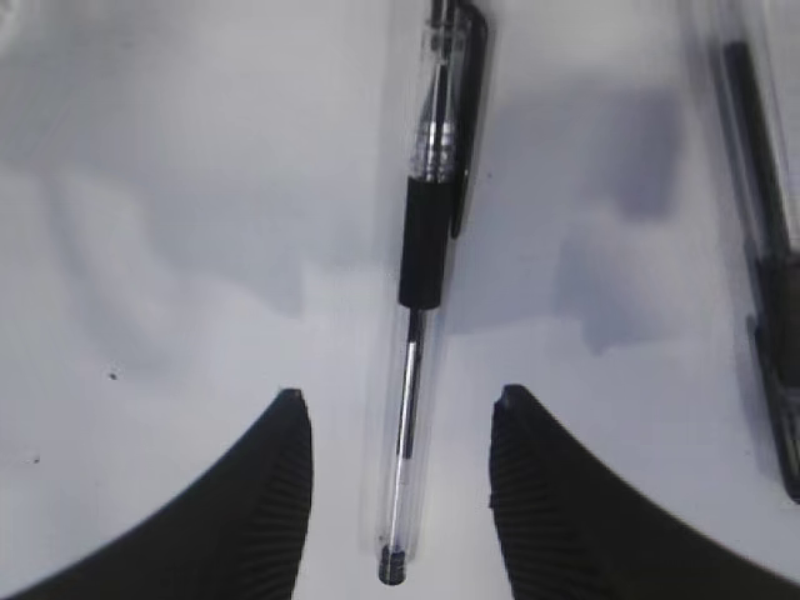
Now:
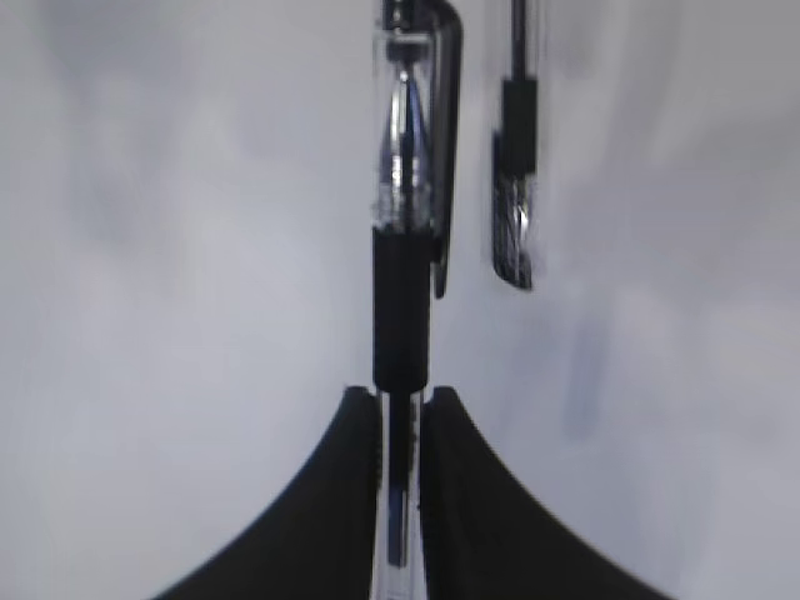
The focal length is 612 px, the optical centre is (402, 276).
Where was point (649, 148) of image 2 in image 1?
out of view
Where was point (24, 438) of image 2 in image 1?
out of view
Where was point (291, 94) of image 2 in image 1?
[480, 336]
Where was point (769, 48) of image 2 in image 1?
out of view
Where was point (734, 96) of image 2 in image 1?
out of view
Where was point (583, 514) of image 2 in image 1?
out of view
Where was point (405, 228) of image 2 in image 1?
moved
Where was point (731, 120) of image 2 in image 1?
out of view
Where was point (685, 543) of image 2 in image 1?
out of view
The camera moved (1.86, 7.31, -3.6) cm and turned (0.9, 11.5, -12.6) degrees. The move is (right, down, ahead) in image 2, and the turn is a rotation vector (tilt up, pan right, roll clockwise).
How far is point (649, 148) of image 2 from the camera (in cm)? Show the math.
Same point in image 1: out of view, so can't triangulate
Depth ≈ 19.0 cm
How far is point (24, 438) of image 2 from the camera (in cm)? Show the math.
Same point in image 1: out of view, so can't triangulate
Depth ≈ 22.8 cm
